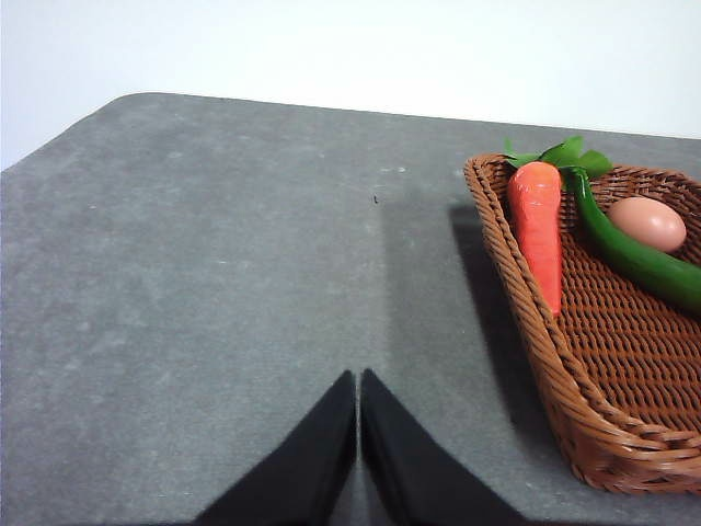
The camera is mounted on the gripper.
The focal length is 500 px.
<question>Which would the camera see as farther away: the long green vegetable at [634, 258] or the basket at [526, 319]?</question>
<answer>The long green vegetable</answer>
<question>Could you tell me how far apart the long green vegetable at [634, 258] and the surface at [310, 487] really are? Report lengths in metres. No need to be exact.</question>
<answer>0.36 m</answer>
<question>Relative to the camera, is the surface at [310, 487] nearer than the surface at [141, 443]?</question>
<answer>Yes</answer>
